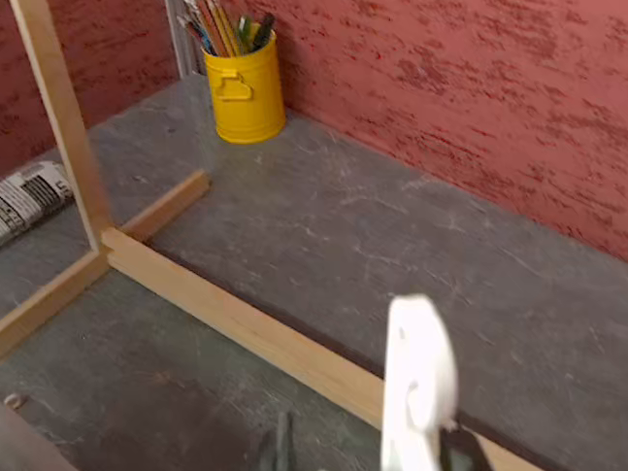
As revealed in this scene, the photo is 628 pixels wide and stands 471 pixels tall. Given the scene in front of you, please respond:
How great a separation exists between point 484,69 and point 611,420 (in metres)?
0.313

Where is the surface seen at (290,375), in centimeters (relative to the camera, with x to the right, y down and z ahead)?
(-1.7, 10.2, 57.1)

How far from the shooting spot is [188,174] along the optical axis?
79.6cm

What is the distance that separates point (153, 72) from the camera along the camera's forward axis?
0.984 meters

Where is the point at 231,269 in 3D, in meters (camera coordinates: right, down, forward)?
(-0.080, 0.026, 0.675)

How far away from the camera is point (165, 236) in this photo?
0.720 meters

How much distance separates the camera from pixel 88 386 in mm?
595

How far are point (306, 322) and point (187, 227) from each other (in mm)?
189

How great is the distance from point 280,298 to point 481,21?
0.315 meters

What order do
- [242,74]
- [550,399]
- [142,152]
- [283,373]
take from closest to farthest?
1. [550,399]
2. [283,373]
3. [242,74]
4. [142,152]

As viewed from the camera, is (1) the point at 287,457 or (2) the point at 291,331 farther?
(2) the point at 291,331

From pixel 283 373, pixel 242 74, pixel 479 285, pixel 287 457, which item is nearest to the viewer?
pixel 287 457

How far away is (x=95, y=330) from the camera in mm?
639

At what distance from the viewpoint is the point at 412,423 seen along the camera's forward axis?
0.091 metres

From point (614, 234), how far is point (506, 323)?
149 mm

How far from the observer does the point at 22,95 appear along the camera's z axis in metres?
0.854

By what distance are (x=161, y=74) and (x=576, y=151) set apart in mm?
640

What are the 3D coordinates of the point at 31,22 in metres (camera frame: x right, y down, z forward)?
(-0.227, -0.162, 0.522)

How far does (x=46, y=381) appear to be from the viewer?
604 millimetres

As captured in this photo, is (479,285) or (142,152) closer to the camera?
(479,285)

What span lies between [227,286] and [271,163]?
0.629ft

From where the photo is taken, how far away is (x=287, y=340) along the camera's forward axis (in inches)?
21.83

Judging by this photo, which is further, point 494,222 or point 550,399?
point 494,222
